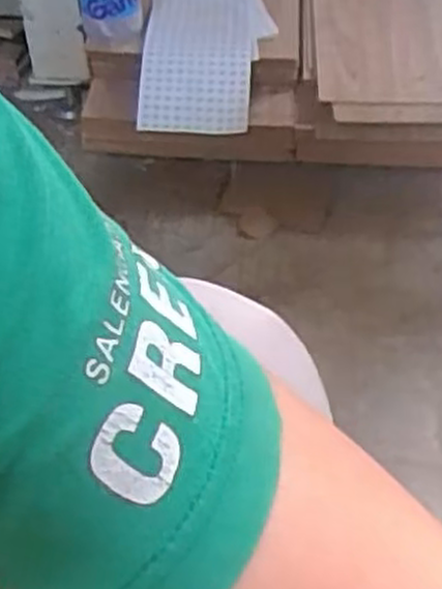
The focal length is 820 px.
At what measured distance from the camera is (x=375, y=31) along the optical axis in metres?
1.040

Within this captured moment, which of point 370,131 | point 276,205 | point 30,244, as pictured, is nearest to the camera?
point 30,244

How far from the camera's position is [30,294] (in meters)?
0.165

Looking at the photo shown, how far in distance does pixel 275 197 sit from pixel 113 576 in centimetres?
87.5

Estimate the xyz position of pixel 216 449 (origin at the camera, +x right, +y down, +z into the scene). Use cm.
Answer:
(-0.1, 3.4, 18.8)

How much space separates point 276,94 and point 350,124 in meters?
0.110

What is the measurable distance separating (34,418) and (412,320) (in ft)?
2.504

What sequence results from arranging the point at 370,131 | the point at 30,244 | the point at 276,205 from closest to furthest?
the point at 30,244 < the point at 370,131 < the point at 276,205

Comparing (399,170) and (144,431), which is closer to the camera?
(144,431)

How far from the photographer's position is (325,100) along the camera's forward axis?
943mm

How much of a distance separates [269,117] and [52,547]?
82.1 cm

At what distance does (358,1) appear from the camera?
108.2 cm

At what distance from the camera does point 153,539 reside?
180mm

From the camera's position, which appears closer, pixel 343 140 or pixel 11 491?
pixel 11 491

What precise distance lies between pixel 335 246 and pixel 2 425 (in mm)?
834

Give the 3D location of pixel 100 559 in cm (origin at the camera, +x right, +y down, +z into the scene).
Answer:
(-2.5, 5.5, 17.8)

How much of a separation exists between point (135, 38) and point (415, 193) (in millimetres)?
394

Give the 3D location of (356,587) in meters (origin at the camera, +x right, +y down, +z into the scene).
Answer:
(0.031, 0.067, 0.201)

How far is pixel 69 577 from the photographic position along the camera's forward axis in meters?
0.180

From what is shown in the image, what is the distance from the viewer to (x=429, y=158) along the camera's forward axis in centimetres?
95.9

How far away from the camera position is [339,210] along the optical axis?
3.334 feet

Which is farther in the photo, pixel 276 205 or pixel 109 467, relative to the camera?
pixel 276 205

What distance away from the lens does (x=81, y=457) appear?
170 millimetres
